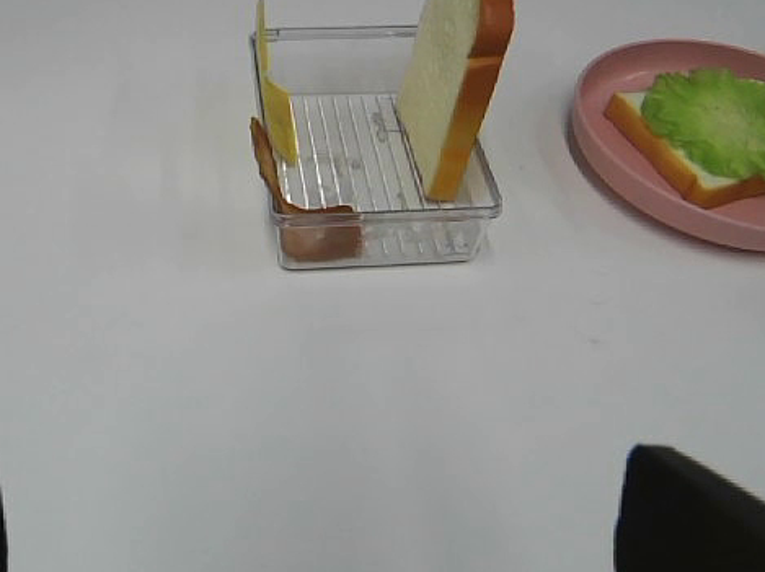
1. How far must the arm move sideways so the gripper is aligned with the bread slice at (467, 13)?
94 millimetres right
2. how far do I still have to push forward to be even with the bread slice at (467, 13)
Around 382 millimetres
